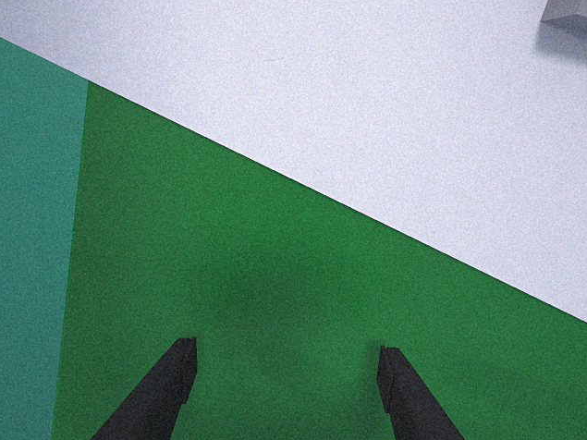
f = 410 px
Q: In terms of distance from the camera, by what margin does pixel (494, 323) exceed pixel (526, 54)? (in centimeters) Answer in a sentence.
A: Pixel (494, 323) is farther by 4.0 centimetres.
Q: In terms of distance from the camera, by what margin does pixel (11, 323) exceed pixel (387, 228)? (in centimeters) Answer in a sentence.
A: Pixel (11, 323) is farther by 76.3 centimetres.
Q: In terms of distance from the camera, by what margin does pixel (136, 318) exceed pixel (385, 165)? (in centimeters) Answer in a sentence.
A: Pixel (136, 318) is farther by 2.5 centimetres.
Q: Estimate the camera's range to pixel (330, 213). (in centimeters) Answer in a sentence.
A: That's 16.9 centimetres.
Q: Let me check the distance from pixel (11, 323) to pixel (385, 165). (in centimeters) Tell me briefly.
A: Estimated: 105.7 centimetres.
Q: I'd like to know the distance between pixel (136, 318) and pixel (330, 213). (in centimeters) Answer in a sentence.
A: That's roughly 9.9 centimetres.
